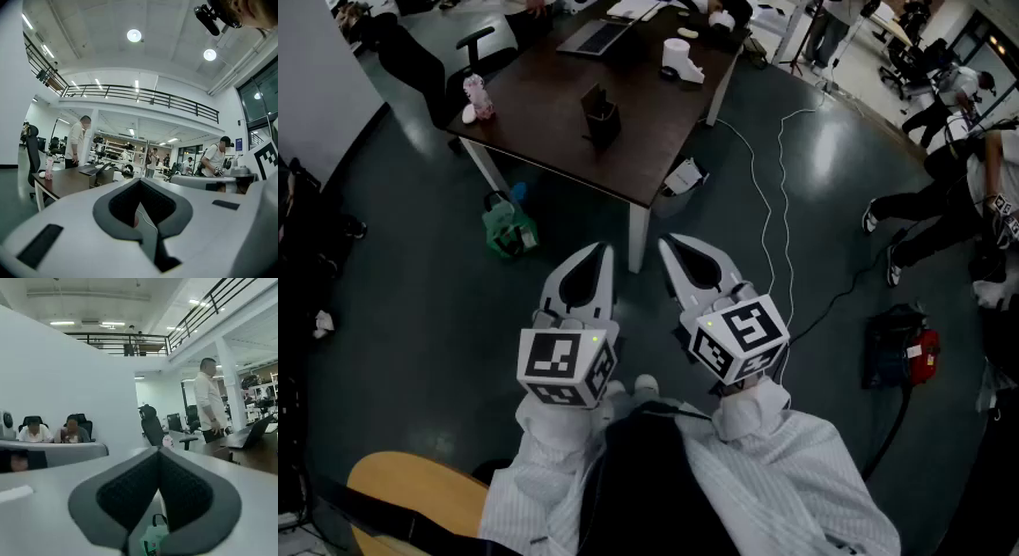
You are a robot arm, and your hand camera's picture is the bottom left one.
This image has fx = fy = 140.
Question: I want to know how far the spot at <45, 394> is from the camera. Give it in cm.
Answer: 235.0 cm

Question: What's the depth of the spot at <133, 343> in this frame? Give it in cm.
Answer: 438.4 cm

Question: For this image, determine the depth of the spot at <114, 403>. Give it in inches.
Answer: 108.5 in

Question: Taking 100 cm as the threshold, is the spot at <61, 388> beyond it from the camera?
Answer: Yep

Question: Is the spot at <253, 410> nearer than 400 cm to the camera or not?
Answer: Yep

